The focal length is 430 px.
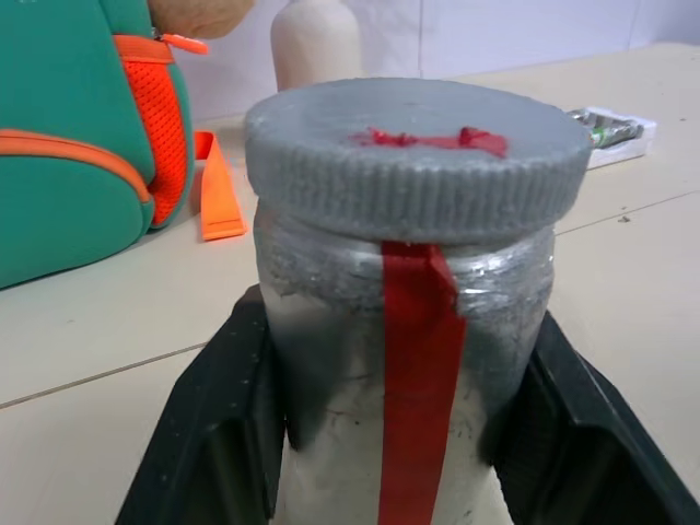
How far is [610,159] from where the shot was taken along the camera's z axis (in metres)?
0.33

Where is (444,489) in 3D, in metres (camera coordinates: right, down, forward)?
(0.015, 0.037, 0.069)

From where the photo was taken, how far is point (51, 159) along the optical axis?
0.23 m

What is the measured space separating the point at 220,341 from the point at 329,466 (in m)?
0.03

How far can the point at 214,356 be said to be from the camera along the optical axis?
6.6 centimetres

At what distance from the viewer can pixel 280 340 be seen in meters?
0.07

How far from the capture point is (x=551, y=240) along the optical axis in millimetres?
61

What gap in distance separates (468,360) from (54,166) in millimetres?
253

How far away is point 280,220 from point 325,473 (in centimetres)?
4.3

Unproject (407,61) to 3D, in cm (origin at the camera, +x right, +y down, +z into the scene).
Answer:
(7.7, -27.1, 57.7)

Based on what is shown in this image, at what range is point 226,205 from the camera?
0.30 metres

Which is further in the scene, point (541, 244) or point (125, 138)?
point (125, 138)

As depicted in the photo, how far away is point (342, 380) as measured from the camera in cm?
6.0

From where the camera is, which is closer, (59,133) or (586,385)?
(586,385)

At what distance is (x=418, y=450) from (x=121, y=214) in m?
0.25

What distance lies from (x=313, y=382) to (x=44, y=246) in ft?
0.81

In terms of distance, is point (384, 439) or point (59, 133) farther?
point (59, 133)

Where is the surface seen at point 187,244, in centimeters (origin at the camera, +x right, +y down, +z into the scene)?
(-10.7, -1.2, 28.4)

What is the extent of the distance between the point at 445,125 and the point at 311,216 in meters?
0.02

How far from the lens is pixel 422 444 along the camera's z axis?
0.06 m

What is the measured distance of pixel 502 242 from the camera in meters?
0.06
